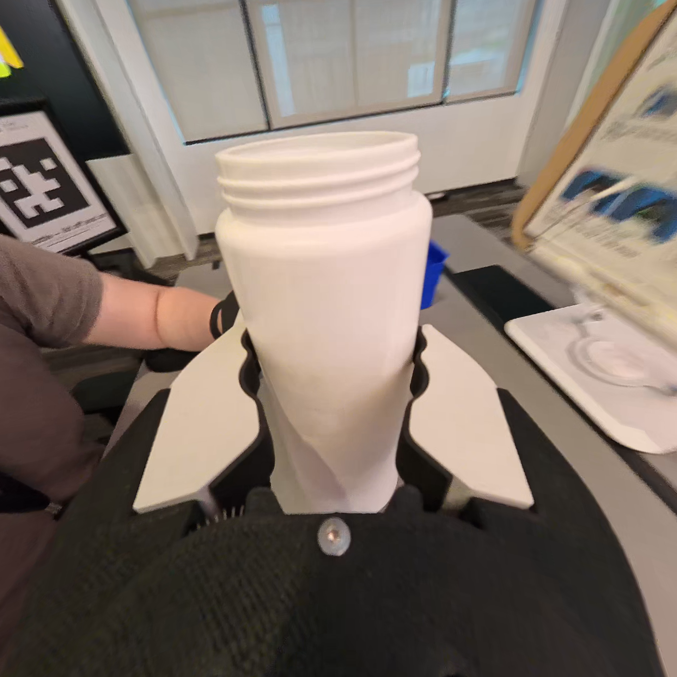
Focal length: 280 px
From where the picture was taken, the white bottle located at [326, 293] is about 76 millimeters away.
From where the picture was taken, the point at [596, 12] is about 2048 millimeters away.
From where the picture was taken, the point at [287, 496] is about 303 millimeters away.
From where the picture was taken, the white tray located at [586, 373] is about 368 millimeters away.
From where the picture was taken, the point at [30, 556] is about 271 millimeters away.
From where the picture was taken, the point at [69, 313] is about 343 millimeters away.
